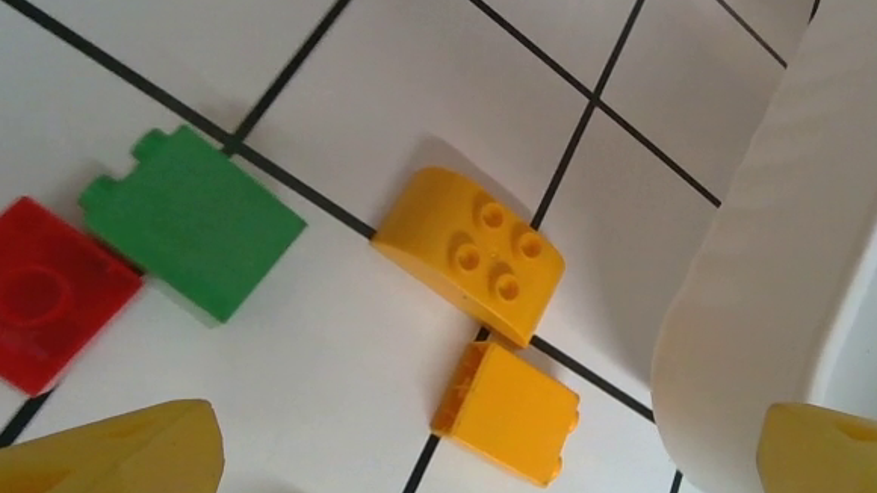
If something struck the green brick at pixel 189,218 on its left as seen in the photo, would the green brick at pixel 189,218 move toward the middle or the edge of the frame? the middle
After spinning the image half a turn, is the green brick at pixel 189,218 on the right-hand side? yes
